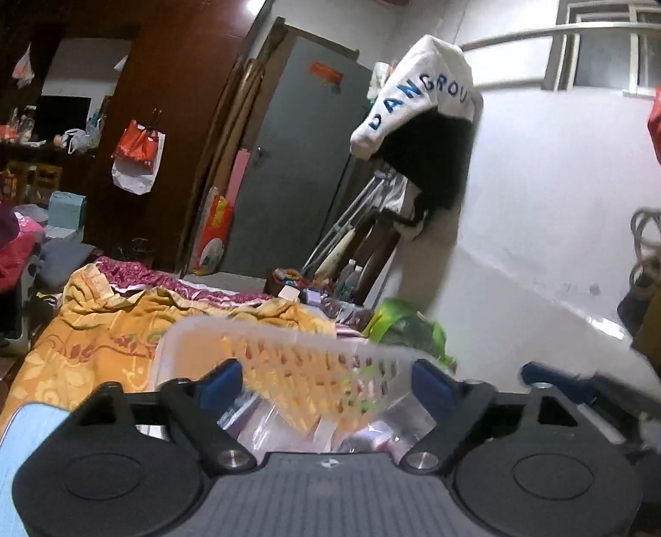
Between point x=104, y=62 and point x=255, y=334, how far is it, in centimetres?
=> A string stretched from point x=255, y=334 to point x=104, y=62 would measure 294.8cm.
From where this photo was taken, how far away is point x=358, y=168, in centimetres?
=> Point x=358, y=168 is at a depth of 248.1cm.
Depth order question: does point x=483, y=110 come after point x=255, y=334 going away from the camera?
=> Yes.
